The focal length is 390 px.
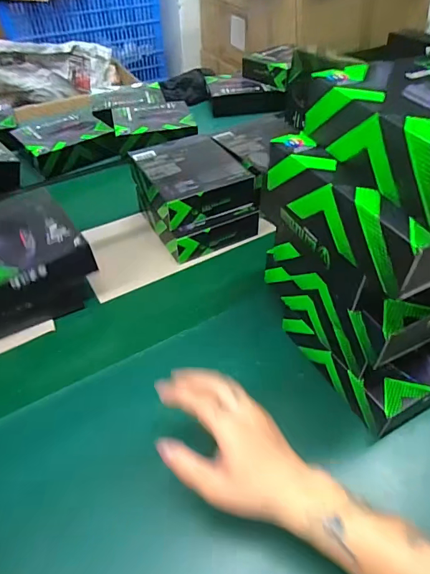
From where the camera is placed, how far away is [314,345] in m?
0.518

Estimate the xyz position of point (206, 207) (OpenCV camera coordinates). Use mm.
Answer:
(-14, -129, 639)

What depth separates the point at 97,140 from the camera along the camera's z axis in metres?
0.846

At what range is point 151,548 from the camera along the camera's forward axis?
0.475m

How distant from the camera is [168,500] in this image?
0.502 m

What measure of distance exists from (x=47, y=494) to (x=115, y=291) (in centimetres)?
29.6

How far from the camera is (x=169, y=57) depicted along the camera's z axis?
1.751 metres

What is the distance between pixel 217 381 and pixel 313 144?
239mm

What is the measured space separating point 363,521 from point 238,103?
95.9 centimetres

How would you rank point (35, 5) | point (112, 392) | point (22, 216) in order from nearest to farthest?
point (112, 392), point (22, 216), point (35, 5)

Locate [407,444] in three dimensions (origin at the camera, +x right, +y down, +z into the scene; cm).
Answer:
(48.7, 39.8, 99.7)

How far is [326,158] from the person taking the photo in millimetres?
346

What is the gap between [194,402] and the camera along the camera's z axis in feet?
1.133

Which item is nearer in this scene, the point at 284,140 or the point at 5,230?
the point at 284,140

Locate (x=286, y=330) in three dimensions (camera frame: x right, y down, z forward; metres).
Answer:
(0.097, 0.059, 0.531)

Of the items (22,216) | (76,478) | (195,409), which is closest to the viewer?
(195,409)

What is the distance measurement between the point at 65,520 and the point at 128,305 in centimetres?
30.7

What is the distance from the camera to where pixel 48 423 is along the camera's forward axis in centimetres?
45.7

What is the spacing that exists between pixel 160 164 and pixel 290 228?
340 millimetres

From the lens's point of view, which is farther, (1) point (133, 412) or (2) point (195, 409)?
(1) point (133, 412)

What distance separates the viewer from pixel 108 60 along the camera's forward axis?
5.031ft

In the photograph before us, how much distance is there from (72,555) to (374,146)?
505 mm
